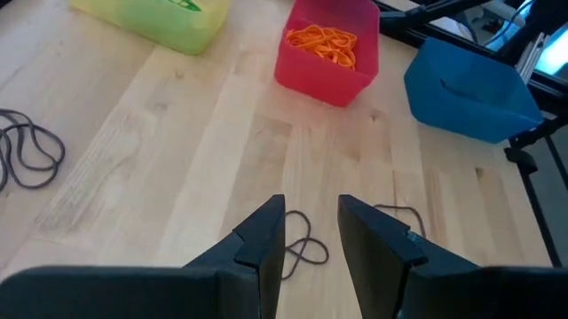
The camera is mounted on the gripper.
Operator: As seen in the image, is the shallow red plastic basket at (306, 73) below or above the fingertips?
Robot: above
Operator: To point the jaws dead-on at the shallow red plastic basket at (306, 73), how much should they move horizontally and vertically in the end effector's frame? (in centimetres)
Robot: right by 1.4 / up by 3.7
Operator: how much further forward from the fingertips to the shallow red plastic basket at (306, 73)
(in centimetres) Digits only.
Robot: 28.0
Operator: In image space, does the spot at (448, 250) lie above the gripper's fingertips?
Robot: no
